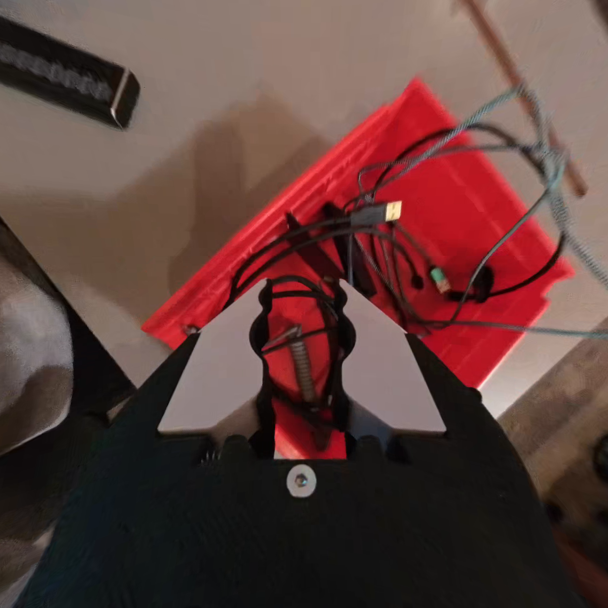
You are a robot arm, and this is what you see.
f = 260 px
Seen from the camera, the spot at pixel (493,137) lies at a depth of 326mm.
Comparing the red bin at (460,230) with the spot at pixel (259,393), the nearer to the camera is the spot at pixel (259,393).
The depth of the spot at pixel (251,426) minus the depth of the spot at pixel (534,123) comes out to -263mm.
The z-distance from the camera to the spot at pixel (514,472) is 55mm.
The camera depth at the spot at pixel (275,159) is 288mm.
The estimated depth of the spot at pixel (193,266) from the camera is 274mm.
